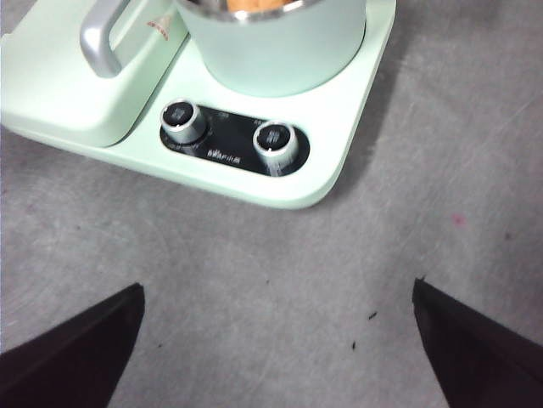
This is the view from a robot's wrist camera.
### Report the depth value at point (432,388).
approx. 27.0 cm

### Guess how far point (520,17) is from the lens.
approx. 39.2 cm

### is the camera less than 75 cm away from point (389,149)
yes

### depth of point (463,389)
approx. 9.5 cm

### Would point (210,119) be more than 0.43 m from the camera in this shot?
no

